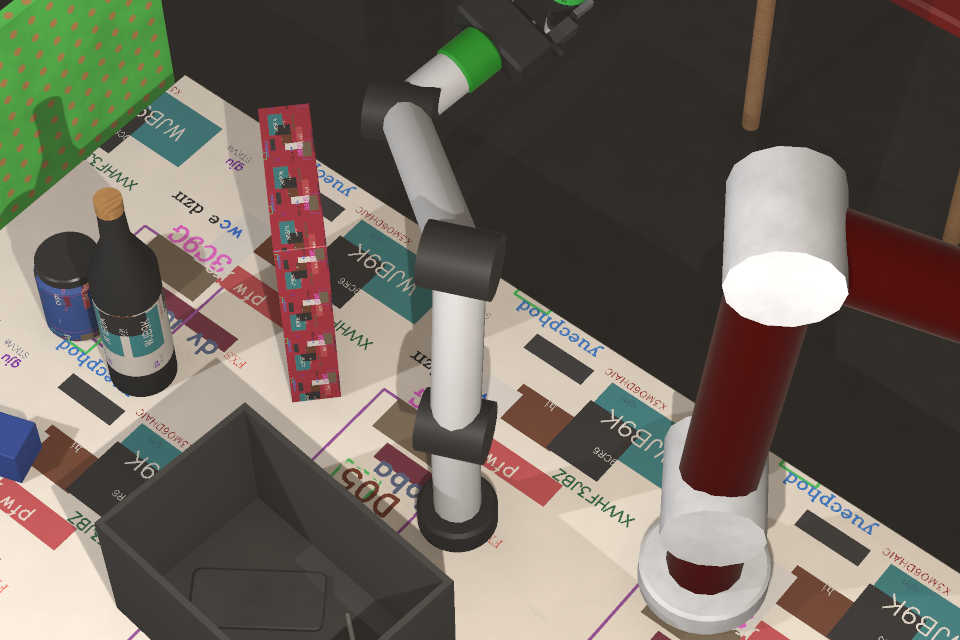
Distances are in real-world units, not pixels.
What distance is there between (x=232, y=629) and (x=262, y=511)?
14.5cm

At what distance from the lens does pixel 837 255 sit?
1.933 metres

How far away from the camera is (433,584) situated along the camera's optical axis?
228.8 centimetres

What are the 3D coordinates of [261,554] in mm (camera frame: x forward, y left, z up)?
(2474, 231, -248)

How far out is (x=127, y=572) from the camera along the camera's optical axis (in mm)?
2325

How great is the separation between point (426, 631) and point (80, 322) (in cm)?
59.1

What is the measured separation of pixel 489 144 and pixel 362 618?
57.76 inches

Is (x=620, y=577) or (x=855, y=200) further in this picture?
(x=855, y=200)

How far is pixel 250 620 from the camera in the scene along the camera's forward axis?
95.19 inches

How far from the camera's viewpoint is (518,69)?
242.7cm

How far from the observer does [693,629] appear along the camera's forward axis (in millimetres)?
2408

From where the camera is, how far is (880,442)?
3421 millimetres

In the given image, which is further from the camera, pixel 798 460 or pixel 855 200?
pixel 855 200

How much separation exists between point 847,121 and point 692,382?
583mm

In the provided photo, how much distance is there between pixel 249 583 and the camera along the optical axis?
2.444m

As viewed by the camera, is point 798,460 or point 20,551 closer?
point 20,551

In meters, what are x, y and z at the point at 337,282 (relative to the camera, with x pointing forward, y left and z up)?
(2.690, 0.164, 0.043)
